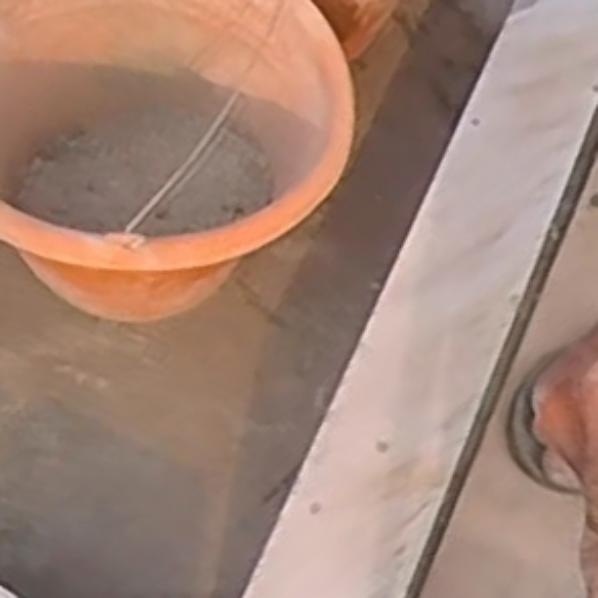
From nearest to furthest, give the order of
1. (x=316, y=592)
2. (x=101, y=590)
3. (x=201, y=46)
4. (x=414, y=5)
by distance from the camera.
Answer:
(x=316, y=592)
(x=101, y=590)
(x=201, y=46)
(x=414, y=5)

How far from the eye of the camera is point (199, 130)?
32.30 inches

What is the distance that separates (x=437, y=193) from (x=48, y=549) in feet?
1.085

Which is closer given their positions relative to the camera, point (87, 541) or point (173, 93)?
point (87, 541)

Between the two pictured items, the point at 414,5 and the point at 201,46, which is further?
the point at 414,5

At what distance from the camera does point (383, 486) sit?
0.636 metres

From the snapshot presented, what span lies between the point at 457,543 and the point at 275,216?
0.780 ft

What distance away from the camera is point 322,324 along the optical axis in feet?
2.748

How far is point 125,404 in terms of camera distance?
799 mm

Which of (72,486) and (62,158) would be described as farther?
(62,158)

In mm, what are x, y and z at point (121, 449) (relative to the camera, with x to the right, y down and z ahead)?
(-117, 100, 780)

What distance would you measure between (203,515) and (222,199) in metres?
0.207

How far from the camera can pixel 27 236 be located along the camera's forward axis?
0.648 metres

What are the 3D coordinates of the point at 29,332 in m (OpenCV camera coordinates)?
(-0.188, 0.024, 0.819)

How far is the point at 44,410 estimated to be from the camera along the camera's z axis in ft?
2.586

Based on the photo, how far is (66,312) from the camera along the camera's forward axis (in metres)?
0.828

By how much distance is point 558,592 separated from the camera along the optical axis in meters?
0.755

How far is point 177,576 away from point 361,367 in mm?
190

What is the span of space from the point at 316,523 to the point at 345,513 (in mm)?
16

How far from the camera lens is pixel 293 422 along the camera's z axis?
2.611ft

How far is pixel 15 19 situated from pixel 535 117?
0.342 m

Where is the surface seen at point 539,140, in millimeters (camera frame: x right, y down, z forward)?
(149, -99, 749)

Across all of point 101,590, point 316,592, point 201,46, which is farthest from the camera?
point 201,46
